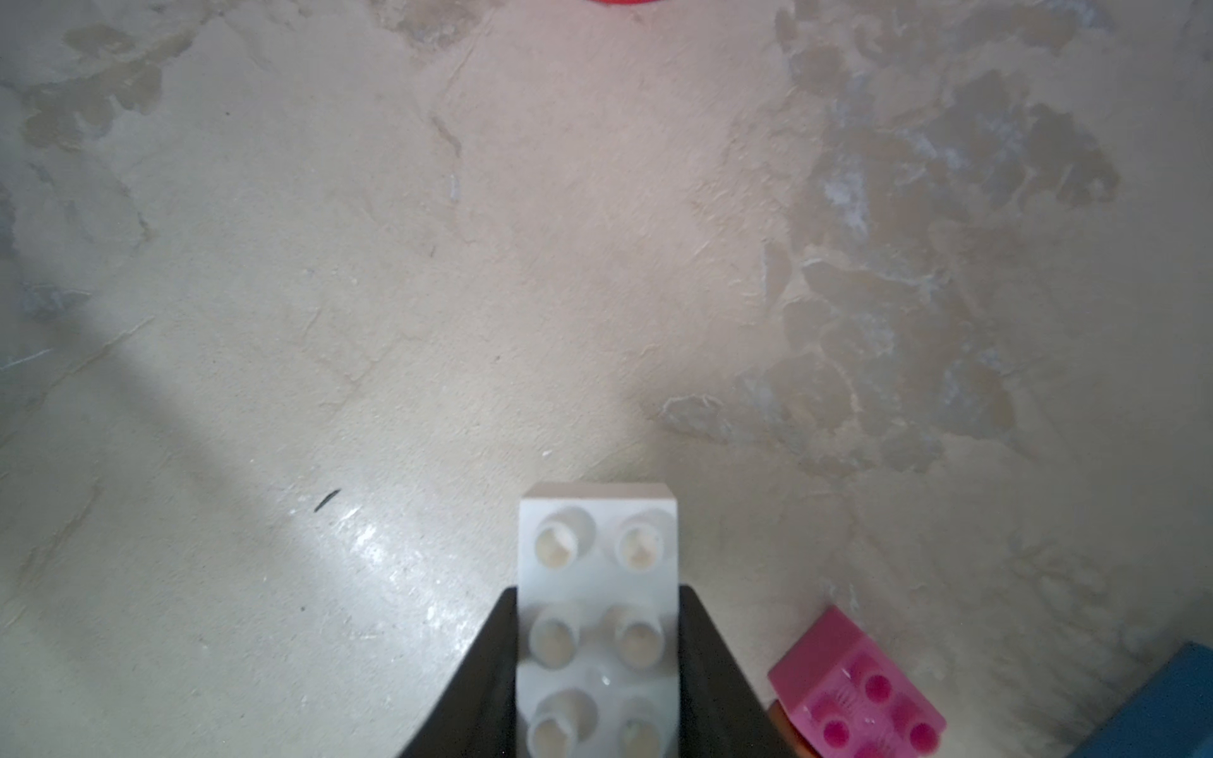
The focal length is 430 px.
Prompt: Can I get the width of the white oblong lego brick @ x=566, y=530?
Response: 1.3 cm

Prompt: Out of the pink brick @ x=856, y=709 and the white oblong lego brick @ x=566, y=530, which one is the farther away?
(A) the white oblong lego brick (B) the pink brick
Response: (B) the pink brick

